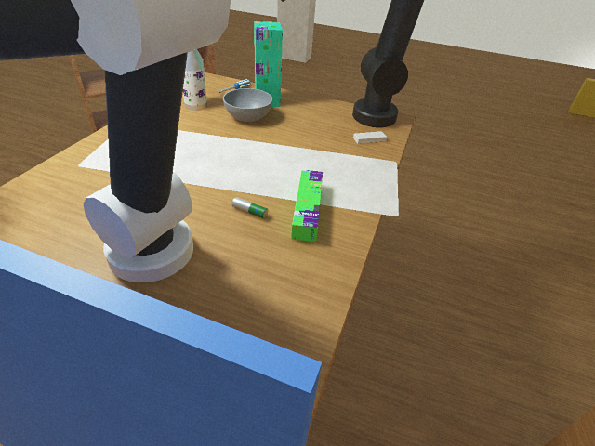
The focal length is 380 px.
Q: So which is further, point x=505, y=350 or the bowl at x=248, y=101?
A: point x=505, y=350
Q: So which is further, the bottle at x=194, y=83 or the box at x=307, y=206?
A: the bottle
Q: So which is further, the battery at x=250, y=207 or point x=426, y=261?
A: point x=426, y=261
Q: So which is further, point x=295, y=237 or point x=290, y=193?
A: point x=290, y=193
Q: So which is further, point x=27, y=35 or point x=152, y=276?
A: point x=152, y=276
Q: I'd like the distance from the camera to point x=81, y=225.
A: about 69.9 centimeters
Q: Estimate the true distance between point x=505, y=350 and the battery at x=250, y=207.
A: about 125.9 centimeters
